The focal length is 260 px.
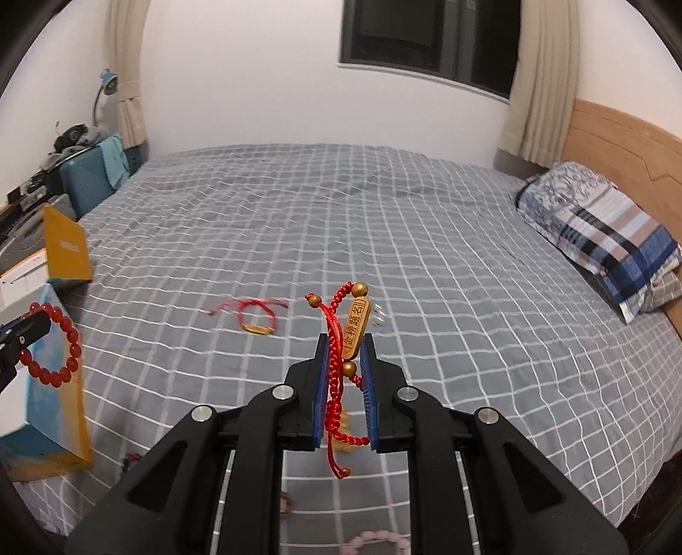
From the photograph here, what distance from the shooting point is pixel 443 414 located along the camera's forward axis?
0.207 ft

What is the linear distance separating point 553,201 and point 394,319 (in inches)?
29.17

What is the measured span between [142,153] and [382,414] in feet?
5.042

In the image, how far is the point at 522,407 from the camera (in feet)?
0.854

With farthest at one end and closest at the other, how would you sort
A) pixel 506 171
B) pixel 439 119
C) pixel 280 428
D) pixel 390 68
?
pixel 506 171 > pixel 439 119 > pixel 390 68 > pixel 280 428

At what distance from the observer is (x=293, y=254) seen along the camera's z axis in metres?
0.502

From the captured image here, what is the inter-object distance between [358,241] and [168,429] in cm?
49.2

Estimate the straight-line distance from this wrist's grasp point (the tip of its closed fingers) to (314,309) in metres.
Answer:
0.257

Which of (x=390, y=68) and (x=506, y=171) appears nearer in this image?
(x=390, y=68)

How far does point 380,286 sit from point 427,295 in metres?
0.081

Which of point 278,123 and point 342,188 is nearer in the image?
point 342,188

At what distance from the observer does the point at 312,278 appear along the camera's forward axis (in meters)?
0.439

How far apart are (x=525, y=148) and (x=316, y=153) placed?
92.1cm

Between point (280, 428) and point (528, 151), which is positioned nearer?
point (280, 428)

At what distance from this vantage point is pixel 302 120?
953mm

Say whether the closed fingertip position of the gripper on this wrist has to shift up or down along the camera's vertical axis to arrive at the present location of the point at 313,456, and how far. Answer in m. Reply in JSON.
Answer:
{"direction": "down", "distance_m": 0.141}

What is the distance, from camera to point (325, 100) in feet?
2.970

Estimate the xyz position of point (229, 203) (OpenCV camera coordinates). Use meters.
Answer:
(-0.344, -0.214, 0.682)

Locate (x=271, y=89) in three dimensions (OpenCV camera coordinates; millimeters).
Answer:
(-321, -784, 856)

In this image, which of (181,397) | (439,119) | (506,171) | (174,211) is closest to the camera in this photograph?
(181,397)

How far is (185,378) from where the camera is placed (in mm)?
260

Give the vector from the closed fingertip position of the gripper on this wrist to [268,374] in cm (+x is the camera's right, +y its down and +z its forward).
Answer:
(-9.5, 7.7, 15.4)

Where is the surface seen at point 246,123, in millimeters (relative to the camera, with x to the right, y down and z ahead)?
(-444, -668, 936)

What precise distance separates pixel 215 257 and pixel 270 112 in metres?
0.796

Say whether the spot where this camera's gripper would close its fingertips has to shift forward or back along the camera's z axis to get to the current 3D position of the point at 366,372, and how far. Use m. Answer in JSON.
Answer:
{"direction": "back", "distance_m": 0.040}

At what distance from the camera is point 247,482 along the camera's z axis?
0.040m

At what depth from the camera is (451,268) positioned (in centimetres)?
50.3
